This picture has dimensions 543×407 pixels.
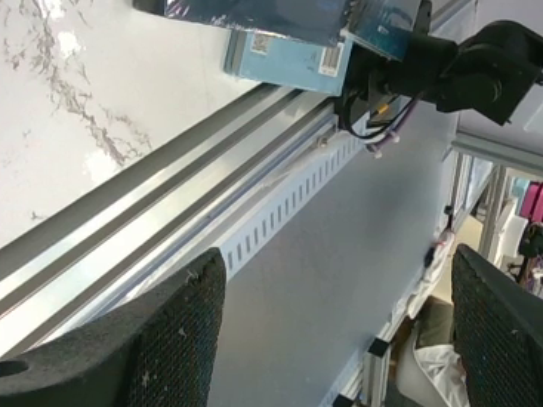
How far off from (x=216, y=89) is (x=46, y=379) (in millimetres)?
314

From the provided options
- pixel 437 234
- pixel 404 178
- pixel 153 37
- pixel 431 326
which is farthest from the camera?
pixel 431 326

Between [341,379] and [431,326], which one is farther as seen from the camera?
[431,326]

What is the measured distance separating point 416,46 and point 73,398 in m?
0.502

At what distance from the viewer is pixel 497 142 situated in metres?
0.876

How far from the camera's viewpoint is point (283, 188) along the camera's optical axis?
479mm

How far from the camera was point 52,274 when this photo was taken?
0.309 metres

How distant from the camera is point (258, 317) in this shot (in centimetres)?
51.8

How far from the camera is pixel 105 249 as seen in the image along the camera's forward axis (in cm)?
33.4

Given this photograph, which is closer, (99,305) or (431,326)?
(99,305)

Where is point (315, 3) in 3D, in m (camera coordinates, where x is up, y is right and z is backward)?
(0.125, 0.028, -0.357)

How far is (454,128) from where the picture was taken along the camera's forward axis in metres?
0.890

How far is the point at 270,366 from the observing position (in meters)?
0.575

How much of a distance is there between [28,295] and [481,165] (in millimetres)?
1039

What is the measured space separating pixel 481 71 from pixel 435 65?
0.047 metres

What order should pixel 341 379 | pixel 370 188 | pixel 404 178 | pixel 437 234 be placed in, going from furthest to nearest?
pixel 437 234
pixel 341 379
pixel 404 178
pixel 370 188

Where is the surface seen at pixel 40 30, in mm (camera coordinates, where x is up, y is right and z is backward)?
(74, -98, -256)

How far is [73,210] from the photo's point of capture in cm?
30.7

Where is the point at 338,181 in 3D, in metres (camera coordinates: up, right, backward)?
(0.022, 0.066, -0.568)

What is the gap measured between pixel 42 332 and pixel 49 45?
0.483ft

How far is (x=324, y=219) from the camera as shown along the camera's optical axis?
0.573 metres

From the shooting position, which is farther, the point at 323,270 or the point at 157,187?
the point at 323,270

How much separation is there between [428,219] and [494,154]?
15.0cm
